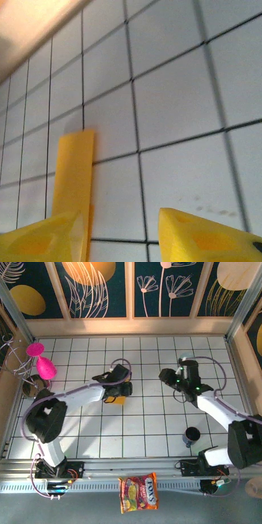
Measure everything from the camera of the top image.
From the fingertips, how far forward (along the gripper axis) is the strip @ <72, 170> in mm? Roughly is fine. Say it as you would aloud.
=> two hundred twenty millimetres
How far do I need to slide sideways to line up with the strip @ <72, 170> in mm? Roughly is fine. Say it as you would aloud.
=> left: sixty-eight millimetres
